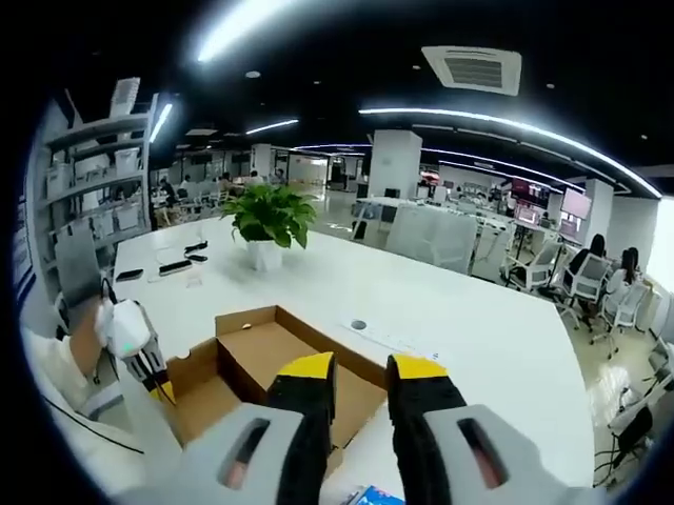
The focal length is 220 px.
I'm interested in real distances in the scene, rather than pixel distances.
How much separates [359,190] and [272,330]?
17.090ft

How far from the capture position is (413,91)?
248.9 cm

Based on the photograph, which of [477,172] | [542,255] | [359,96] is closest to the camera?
[542,255]

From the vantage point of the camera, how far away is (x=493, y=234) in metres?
2.581

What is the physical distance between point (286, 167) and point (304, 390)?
19.279ft

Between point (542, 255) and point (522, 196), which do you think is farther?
point (522, 196)

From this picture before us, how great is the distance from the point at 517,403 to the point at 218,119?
5712 millimetres

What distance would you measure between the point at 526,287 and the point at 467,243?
4.966 feet

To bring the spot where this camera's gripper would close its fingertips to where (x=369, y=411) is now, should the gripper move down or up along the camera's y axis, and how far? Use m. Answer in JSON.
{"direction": "down", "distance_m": 0.172}

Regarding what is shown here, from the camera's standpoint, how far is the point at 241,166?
522.4 cm

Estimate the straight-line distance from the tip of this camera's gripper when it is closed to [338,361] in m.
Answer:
0.280

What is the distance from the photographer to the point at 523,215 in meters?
2.497

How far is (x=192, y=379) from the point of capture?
284mm

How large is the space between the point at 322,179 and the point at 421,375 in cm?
575.3

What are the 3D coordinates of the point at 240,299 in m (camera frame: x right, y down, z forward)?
(-0.347, 0.132, 0.607)

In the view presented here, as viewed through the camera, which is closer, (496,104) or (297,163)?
(496,104)

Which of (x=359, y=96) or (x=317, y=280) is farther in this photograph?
(x=359, y=96)

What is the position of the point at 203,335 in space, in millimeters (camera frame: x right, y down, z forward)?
(-375, 197, 435)

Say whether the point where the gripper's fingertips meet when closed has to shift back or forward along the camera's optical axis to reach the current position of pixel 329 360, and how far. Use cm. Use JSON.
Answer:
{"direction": "back", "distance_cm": 3.0}

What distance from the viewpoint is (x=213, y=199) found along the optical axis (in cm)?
443.9

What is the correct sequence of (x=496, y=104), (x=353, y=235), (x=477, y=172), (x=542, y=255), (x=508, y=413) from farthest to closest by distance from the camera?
1. (x=477, y=172)
2. (x=353, y=235)
3. (x=496, y=104)
4. (x=542, y=255)
5. (x=508, y=413)

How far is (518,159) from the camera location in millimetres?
4094

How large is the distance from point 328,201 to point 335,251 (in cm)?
472.7

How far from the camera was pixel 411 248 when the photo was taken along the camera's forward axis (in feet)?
3.776

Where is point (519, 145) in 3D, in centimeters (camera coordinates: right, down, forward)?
(382.0, -255.2, 356.9)

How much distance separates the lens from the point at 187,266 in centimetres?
73.7

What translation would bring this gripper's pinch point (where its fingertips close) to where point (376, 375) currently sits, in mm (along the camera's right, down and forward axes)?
(26, 144, 206)
